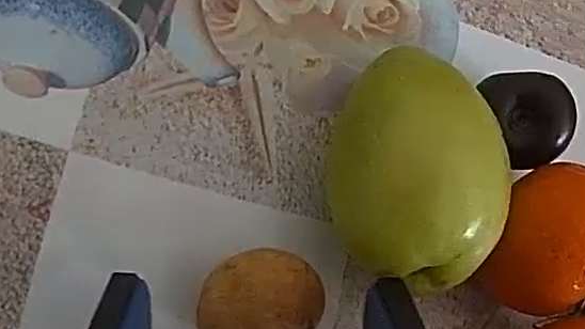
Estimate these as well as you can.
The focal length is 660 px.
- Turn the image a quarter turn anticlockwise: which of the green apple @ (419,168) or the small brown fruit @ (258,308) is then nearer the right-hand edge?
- the small brown fruit
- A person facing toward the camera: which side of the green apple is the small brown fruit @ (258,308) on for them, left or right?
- right
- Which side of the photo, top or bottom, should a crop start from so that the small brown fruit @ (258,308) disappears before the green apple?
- bottom
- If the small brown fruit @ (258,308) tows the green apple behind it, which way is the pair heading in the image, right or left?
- left
